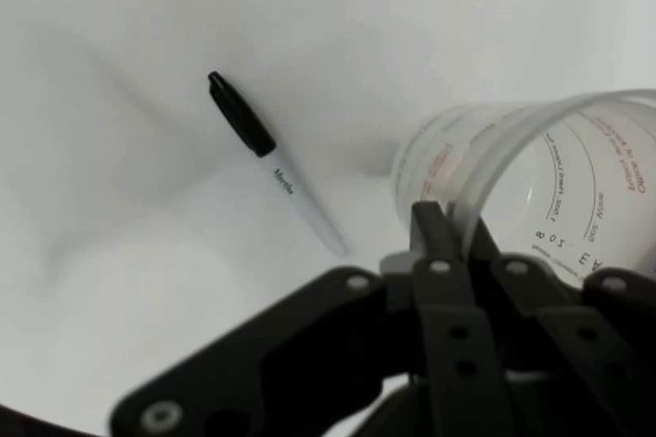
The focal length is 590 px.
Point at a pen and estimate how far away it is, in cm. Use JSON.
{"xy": [239, 116], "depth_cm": 33.2}
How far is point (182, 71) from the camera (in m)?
0.327
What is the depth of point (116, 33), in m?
0.316
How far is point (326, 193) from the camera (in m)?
0.366
